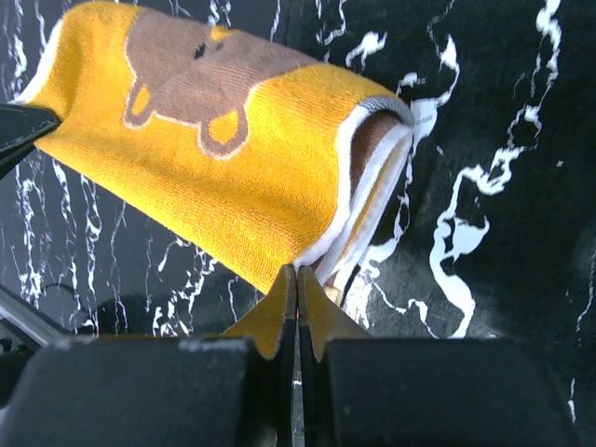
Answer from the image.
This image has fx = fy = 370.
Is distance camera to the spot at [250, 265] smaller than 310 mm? Yes.
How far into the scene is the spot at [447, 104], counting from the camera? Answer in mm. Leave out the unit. 171
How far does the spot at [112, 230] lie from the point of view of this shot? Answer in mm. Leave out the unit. 336
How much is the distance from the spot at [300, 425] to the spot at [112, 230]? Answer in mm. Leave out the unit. 300
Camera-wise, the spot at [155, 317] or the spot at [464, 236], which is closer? spot at [464, 236]
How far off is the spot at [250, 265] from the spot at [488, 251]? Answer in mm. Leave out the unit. 110
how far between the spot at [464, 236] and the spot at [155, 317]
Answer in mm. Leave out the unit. 259
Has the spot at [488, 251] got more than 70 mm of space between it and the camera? Yes.
